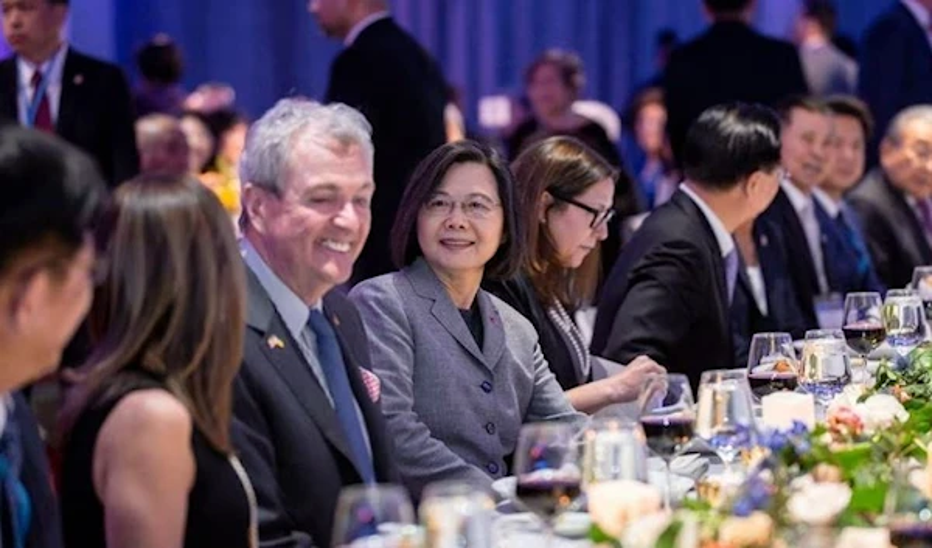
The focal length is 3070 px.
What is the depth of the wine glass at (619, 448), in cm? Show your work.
Endpoints: (614, 418), (614, 480)
Real span ≈ 7.9 cm
Apparent span = 480 − 418 = 62 px
Depth = focal length × real span / apparent span = 3070 × 7.9 / 62 = 391.2 cm
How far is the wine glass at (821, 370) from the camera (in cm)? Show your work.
Endpoints: (826, 330), (823, 411)
Real span ≈ 15.4 cm
Apparent span = √((826 − 823)² + (411 − 330)²) = 81 px
Depth = focal length × real span / apparent span = 3070 × 15.4 / 81 = 583.7 cm
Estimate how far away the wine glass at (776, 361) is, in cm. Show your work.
Endpoints: (760, 332), (760, 397)
Real span ≈ 12.5 cm
Apparent span = 397 − 332 = 65 px
Depth = focal length × real span / apparent span = 3070 × 12.5 / 65 = 590.4 cm
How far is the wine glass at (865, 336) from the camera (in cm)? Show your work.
Endpoints: (856, 292), (863, 379)
Real span ≈ 19.2 cm
Apparent span = √((863 − 856)² + (379 − 292)²) = 87 px
Depth = focal length × real span / apparent span = 3070 × 19.2 / 87 = 677.5 cm
